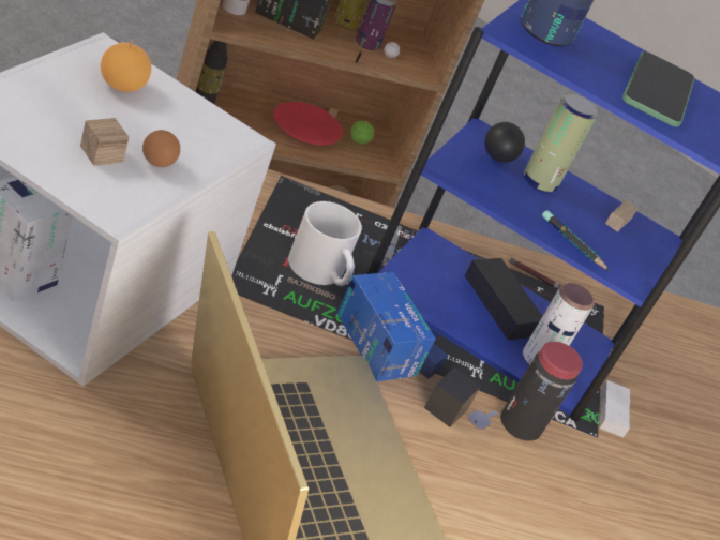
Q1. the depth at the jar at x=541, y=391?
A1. Around 4.7 feet.

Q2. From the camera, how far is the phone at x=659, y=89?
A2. Estimated at 4.5 feet.

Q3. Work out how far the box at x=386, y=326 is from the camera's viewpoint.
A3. Roughly 4.8 feet.

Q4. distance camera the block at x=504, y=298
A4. 5.4 feet or so.

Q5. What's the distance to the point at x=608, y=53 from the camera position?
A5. Estimated at 4.7 feet.

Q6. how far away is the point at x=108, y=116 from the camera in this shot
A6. I'd say 4.4 feet.

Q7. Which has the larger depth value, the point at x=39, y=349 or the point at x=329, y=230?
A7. It's the point at x=329, y=230.

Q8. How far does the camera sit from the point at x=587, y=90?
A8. The depth is 4.3 feet.

